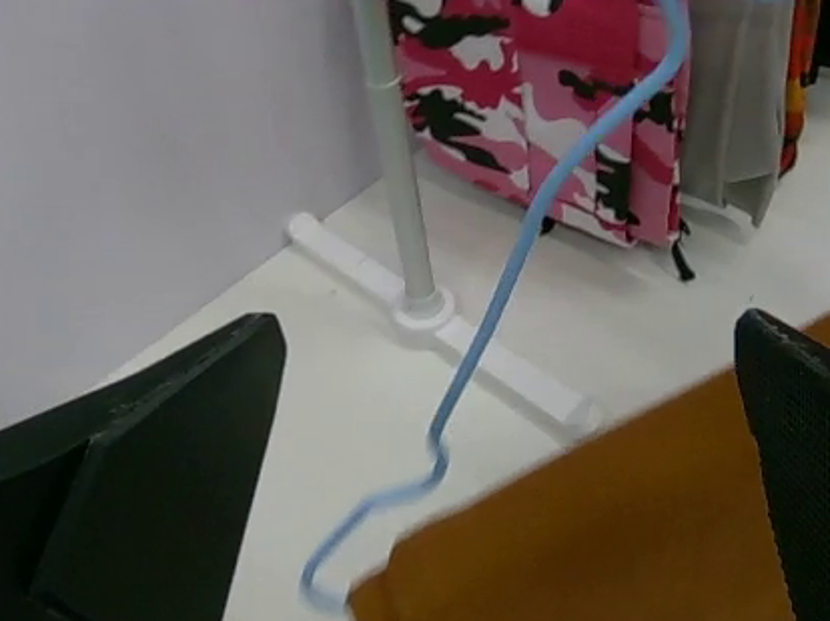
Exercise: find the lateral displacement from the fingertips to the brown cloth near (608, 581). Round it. Roughly 3 cm to the right.
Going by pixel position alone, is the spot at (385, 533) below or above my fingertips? The spot at (385, 533) appears below the fingertips in the 2D image.
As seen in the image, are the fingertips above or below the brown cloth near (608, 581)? In the image, the fingertips are above the brown cloth near (608, 581).
